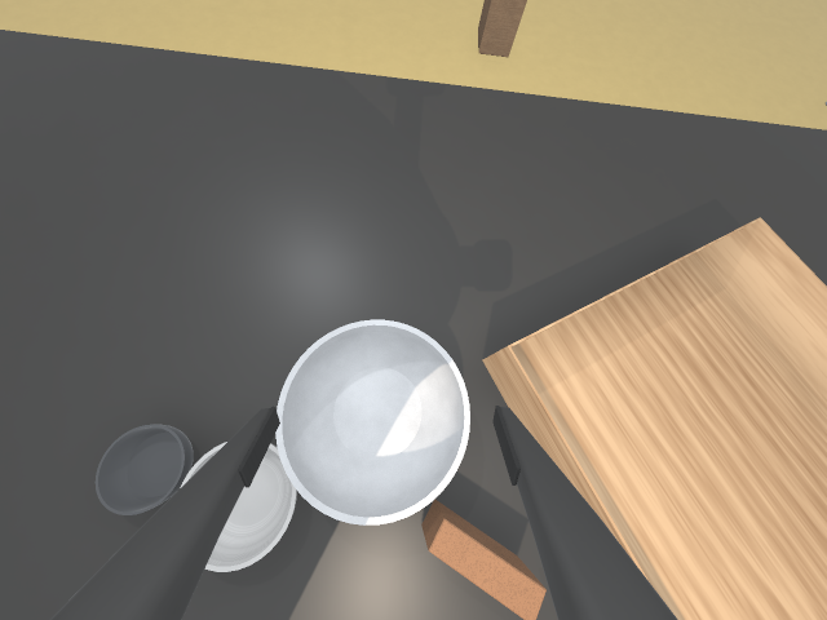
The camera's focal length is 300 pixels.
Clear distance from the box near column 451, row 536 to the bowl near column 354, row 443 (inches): 0.6 inches
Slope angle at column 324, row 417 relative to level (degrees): 38°
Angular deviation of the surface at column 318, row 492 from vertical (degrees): 8°
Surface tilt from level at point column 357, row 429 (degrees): 0°
